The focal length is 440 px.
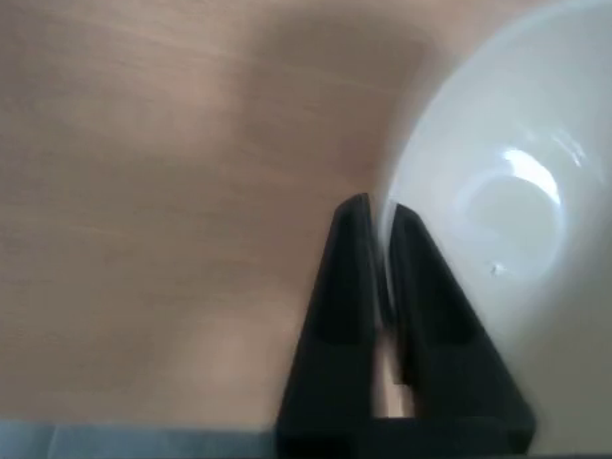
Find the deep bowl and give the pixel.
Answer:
(587, 230)

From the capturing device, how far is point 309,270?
0.569 feet

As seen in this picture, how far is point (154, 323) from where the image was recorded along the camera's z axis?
163 millimetres

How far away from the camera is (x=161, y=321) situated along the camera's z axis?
164 millimetres

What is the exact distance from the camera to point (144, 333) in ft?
0.533
